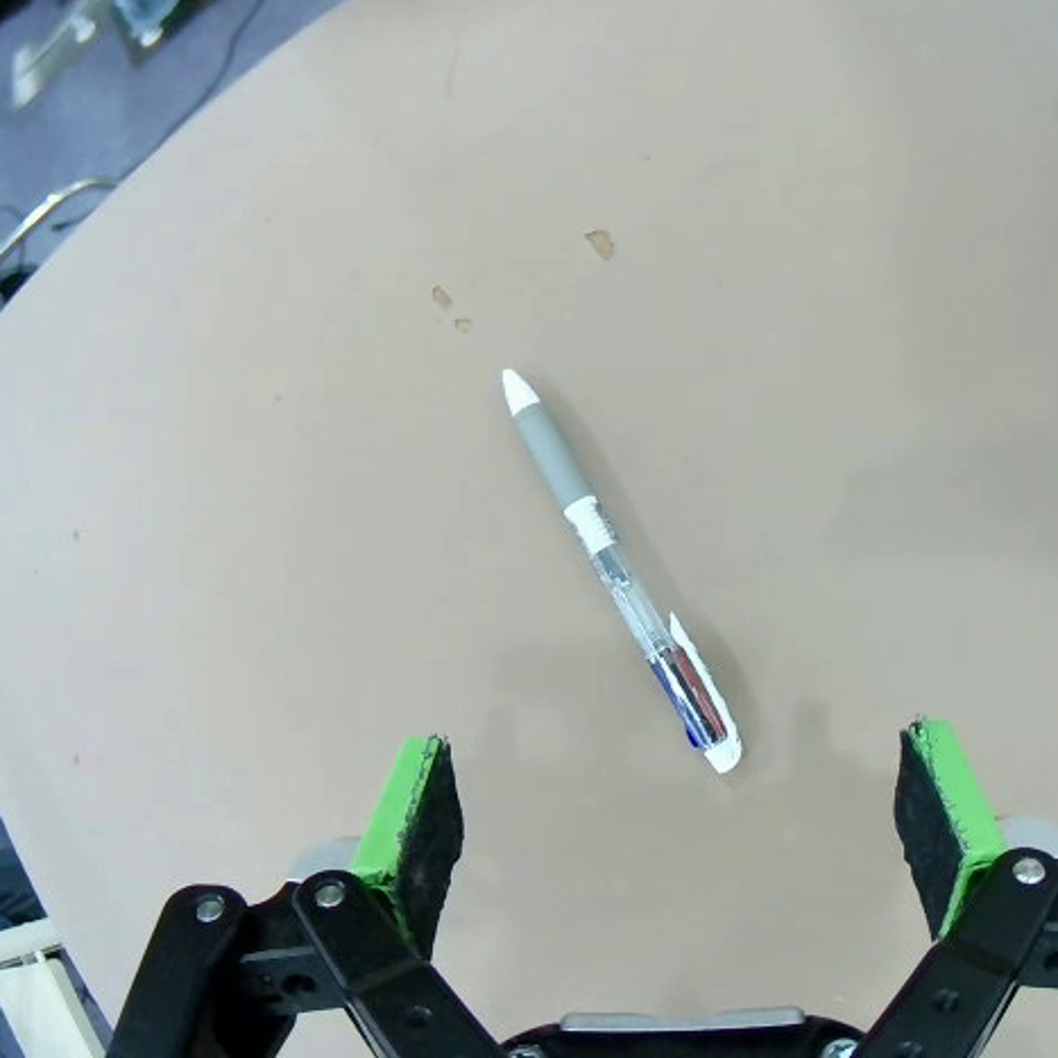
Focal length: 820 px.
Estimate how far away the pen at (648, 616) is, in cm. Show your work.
Actual span ≈ 13.9 cm
Opposite edges: (512, 371), (733, 768)
Apparent span = sqrt((733 - 512)^2 + (768 - 371)^2) = 454 px
Distance from the camera = focal length * actual span / apparent span = 820 * 13.9 / 454 = 25.1 cm
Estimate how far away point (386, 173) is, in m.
0.278
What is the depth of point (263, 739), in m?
0.260
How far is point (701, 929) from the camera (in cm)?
23.3
